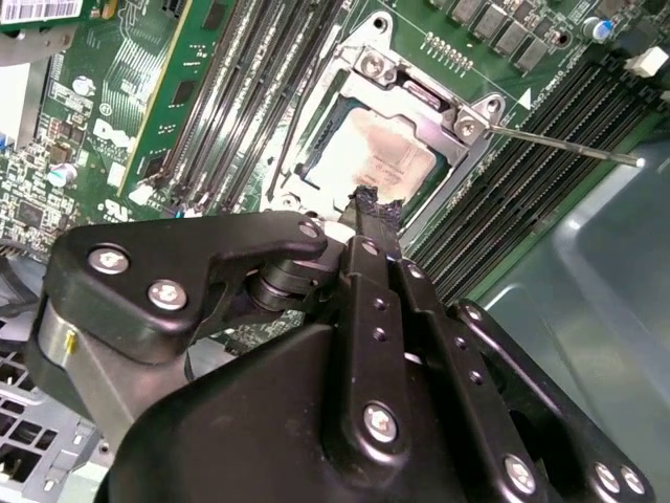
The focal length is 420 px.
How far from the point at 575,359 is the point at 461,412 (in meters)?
0.108

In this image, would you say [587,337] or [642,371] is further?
[587,337]

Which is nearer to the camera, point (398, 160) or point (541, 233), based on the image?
point (398, 160)

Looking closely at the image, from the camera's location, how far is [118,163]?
19.1cm

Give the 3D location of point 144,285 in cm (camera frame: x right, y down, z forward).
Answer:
(-3.2, 0.6, 7.0)

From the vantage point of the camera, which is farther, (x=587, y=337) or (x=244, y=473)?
(x=587, y=337)

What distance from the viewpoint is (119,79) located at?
0.558 feet

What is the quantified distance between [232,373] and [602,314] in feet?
0.483

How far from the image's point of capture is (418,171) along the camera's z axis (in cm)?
17.7

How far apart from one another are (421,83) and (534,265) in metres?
0.102

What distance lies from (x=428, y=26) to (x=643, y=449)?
0.157 meters

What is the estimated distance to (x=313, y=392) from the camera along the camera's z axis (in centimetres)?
7.1

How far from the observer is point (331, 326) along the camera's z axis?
0.293 feet

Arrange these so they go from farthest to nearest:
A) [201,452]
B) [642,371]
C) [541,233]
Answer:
[541,233]
[642,371]
[201,452]

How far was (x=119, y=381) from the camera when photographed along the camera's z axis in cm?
6.5

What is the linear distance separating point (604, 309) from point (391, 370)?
0.403 feet

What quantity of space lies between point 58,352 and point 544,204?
0.190 meters

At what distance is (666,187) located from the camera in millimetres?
159

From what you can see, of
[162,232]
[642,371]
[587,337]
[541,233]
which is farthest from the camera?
[541,233]

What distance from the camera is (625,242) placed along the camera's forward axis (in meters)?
0.163

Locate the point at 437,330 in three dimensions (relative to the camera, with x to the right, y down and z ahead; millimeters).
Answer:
(24, 19, 95)

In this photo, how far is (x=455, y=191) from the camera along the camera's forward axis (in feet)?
0.617

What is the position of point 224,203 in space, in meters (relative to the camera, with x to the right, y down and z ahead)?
(-0.051, -0.021, 0.195)
